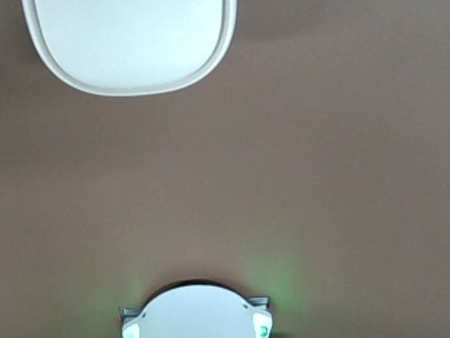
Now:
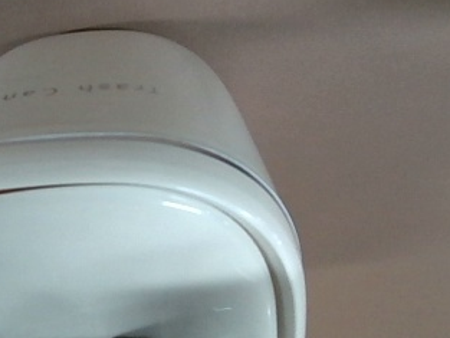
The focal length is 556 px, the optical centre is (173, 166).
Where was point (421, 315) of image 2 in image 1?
[345, 77]
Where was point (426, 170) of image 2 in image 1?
out of view
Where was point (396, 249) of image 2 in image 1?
[325, 23]
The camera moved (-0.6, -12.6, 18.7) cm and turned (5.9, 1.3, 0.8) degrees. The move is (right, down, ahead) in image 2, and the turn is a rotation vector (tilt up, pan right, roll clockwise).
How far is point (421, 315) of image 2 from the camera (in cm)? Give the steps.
Same point in image 1: (345, 77)
Lens distortion: small
With the camera's turn undone = (345, 77) rotated by (-5.9, -1.3, -0.8) degrees = (329, 133)
Shift in y = 133 - 315 = -182 px
Pixels from centre = 133 - 166 = -33 px
Depth = (focal length × move down - pixels from centre × move ahead) / shift = (556 × (-12.6) - (-33) × 18.7) / (-182) = (-7005.6 - (-617.1)) / (-182) = -6388.5 / (-182) = 35.1 cm
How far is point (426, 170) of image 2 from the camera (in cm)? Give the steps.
Same point in image 1: out of view, so can't triangulate
Depth ≈ 29.4 cm
